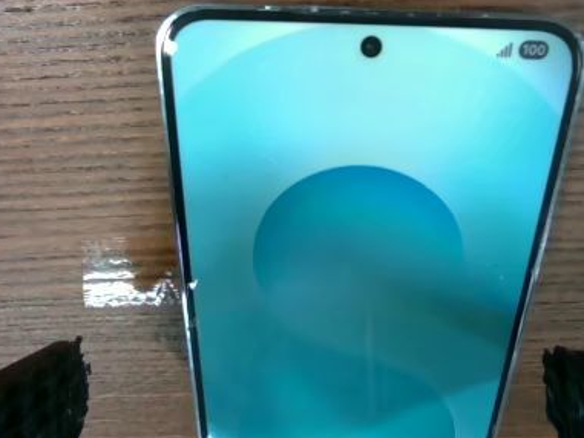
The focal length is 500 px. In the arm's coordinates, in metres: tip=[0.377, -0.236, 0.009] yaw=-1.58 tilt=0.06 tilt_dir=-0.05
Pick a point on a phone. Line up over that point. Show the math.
Phone: at (368, 124)
Where the gripper would land: (323, 337)
Offset right in the picture ≈ 0.008 m
Offset up in the picture ≈ 0.045 m
Picture right, in the arm's axes = (cos(yaw), sin(yaw)) = (cos(-1.58), sin(-1.58)) = (-0.009, -1.000)
Picture up, in the arm's axes = (-sin(yaw), cos(yaw)) = (1.000, -0.009)
Move = offset right × picture right + offset up × picture up = 0.008 × (-0.009, -1.000) + 0.045 × (1.000, -0.009) = (0.045, -0.008) m
Target = tip + move = (0.377, -0.236) + (0.045, -0.008) = (0.422, -0.244) m
Length of the move = √(0.045² + (-0.008)²) = 0.046 m
Already lined up (within 0.02 m)? 0.046 ≥ 0.02, so no
